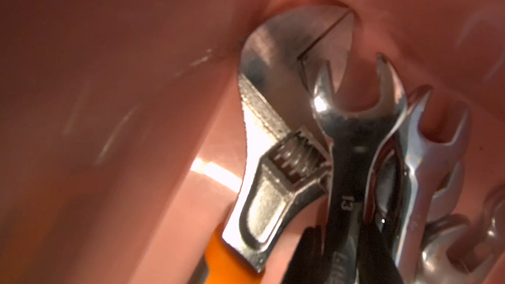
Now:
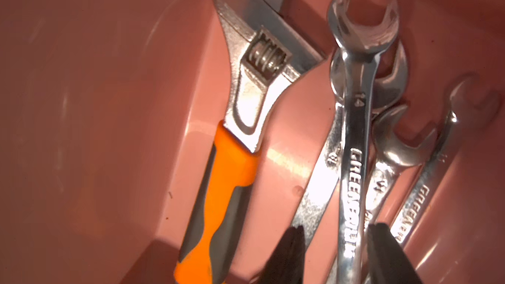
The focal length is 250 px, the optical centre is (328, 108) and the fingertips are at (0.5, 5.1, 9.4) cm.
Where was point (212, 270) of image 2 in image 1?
out of view
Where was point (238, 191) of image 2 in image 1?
out of view
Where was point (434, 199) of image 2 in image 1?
out of view
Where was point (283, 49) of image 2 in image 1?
[322, 152]
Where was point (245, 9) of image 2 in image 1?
[282, 100]
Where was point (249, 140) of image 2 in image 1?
[256, 257]
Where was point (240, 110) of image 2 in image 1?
[251, 219]
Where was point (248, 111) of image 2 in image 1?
[261, 222]
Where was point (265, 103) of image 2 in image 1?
[285, 213]
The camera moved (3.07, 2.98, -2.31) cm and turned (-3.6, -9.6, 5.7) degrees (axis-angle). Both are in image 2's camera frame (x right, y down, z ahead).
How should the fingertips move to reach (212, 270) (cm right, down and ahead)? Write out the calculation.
In image 1: out of view, so can't triangulate
Depth ≈ 12.7 cm
Right of the camera ≈ -5.9 cm
Down from the camera ≈ 7.7 cm
Offset = (right, down, depth) − fingertips = (-5.9, 7.7, 12.7) − (0.5, 5.1, 9.4) = (-6.4, 2.6, 3.3) cm
Would closing now pinch that exact spot? no
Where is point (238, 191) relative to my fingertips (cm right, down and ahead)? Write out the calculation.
In image 1: out of view, so can't triangulate
Depth ≈ 11.7 cm
Right of the camera ≈ -4.2 cm
Down from the camera ≈ 3.6 cm
Offset = (right, down, depth) − fingertips = (-4.2, 3.6, 11.7) − (0.5, 5.1, 9.4) = (-4.7, -1.5, 2.3) cm
Would closing now pinch that exact spot? no
